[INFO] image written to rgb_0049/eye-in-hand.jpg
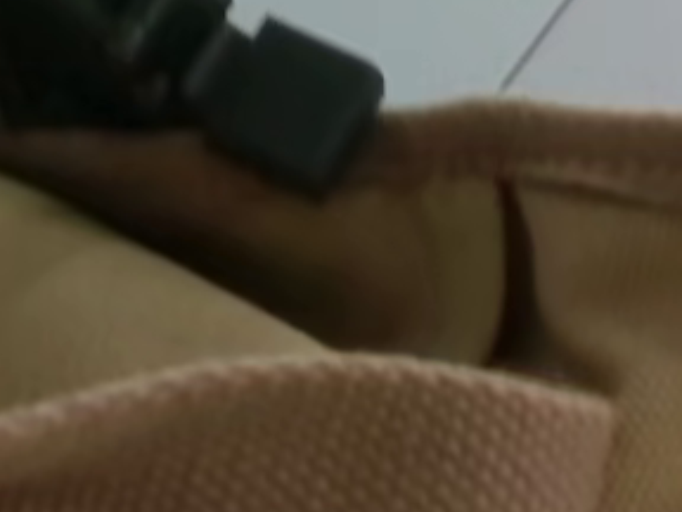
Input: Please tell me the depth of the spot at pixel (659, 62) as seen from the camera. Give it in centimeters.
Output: about 64.4 centimetres
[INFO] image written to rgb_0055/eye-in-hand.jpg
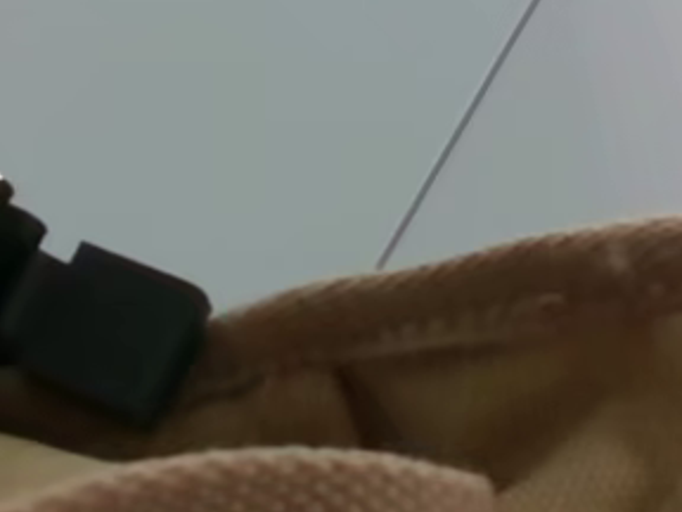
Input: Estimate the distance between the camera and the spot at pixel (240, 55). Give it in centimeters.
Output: about 73.0 centimetres
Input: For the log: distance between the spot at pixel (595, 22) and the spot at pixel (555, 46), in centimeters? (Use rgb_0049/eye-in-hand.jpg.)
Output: about 2.1 centimetres
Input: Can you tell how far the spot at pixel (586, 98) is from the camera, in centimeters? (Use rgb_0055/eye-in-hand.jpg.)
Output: about 64.6 centimetres
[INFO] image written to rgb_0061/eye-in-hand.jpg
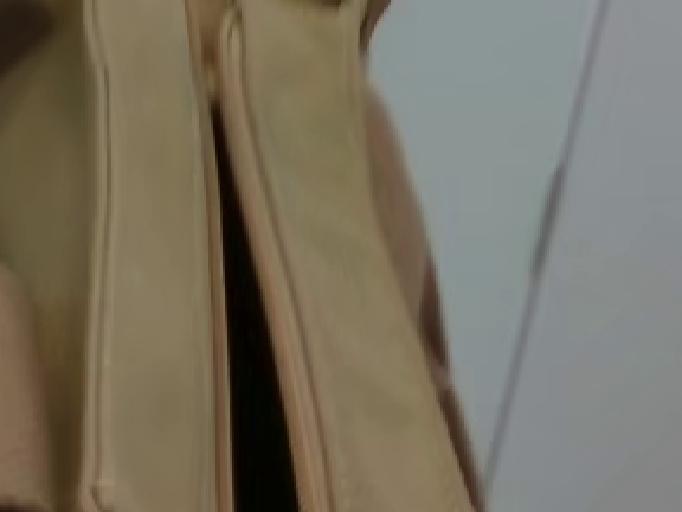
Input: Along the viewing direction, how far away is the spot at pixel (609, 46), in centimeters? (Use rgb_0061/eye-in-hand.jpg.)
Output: about 62.5 centimetres
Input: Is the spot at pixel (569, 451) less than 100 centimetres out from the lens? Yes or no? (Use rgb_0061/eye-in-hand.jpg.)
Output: yes
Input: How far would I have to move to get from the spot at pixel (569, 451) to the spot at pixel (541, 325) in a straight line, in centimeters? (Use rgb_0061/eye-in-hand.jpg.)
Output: about 5.6 centimetres
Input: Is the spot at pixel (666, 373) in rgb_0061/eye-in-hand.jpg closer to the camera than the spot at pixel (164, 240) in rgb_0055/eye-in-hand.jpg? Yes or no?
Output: yes
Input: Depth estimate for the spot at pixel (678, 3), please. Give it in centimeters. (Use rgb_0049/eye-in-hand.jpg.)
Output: about 65.2 centimetres
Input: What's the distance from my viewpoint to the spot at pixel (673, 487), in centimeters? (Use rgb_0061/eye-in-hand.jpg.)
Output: about 59.2 centimetres
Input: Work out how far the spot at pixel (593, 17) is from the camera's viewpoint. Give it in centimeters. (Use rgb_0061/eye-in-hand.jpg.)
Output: about 63.2 centimetres
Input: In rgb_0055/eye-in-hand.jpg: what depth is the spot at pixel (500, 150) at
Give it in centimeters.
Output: about 65.2 centimetres
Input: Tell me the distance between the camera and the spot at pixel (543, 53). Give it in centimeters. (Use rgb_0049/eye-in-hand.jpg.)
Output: about 66.6 centimetres
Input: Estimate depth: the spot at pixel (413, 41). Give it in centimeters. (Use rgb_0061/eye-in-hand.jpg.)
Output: about 71.2 centimetres
